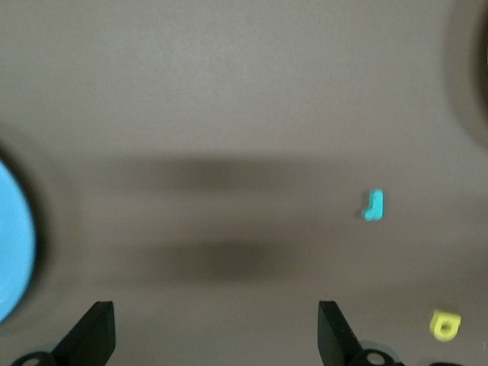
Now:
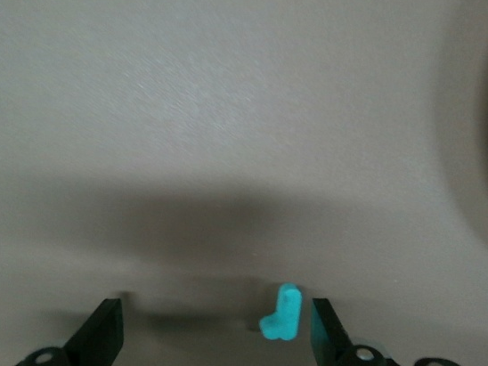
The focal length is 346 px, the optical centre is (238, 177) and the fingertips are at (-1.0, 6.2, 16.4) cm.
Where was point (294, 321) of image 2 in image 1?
[380, 208]
